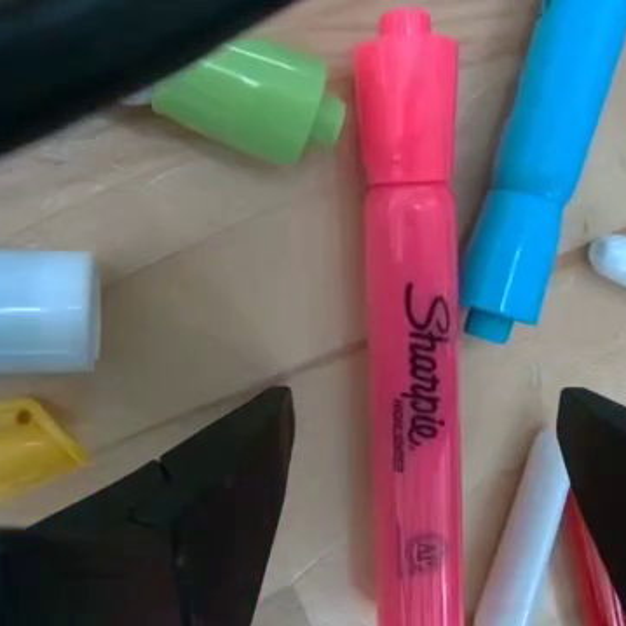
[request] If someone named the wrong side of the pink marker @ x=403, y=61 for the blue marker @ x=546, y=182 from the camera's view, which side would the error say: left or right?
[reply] Left
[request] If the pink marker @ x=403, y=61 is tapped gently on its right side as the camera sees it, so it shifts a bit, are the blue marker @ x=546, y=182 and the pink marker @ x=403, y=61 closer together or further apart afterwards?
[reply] Further apart
